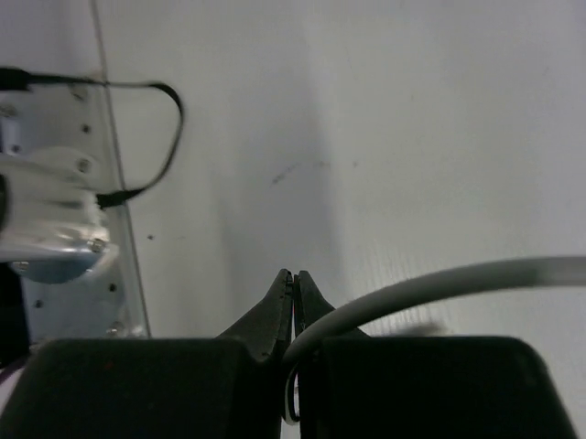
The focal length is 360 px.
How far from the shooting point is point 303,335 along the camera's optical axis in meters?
0.081

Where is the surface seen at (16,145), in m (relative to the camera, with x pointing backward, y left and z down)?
(-0.263, 0.208, -0.056)

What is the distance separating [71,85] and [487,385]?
1.057 feet

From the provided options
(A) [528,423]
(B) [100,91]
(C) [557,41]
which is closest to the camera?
(A) [528,423]

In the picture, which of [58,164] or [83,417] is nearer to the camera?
[83,417]

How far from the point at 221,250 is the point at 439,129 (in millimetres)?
171

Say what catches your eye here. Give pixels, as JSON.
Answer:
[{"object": "thin grey cable", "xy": [439, 282]}]

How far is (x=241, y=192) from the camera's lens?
256 mm

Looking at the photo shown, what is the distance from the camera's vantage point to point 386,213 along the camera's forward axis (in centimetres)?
24.2

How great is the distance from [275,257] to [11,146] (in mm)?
212

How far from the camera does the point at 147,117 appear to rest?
269mm

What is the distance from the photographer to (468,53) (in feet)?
0.791

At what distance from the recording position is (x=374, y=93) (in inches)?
9.76

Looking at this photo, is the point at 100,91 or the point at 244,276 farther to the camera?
the point at 100,91

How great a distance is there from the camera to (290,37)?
0.259 m

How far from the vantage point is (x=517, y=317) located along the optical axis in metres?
0.227

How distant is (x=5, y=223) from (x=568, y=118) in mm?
342

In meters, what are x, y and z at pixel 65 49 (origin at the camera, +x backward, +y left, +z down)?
(-0.278, 0.181, -0.135)
